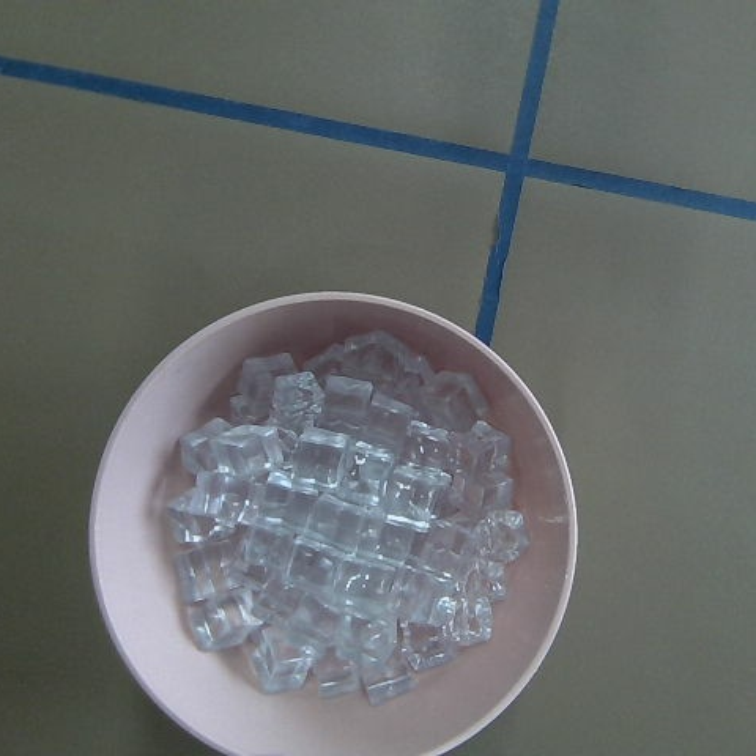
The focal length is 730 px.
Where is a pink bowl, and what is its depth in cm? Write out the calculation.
Location: (203, 692)
Edge pixels: (90, 524), (575, 524)
Size in pixels = 575 − 90 = 485 px
Real size ≈ 20.1 cm
Depth = focal length × real size / size in pixels = 730 × 20.1 / 485 = 30.3 cm
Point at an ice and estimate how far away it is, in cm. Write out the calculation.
Location: (221, 621)
Edge pixels: (192, 631), (250, 611)
Size in pixels = √((250 − 192)² + (631 − 611)²) = 61 px
Real size ≈ 2.8 cm
Depth = focal length × real size / size in pixels = 730 × 2.8 / 61 = 33.5 cm
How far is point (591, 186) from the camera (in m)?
0.402
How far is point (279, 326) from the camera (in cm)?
32.9
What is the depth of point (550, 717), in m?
0.398
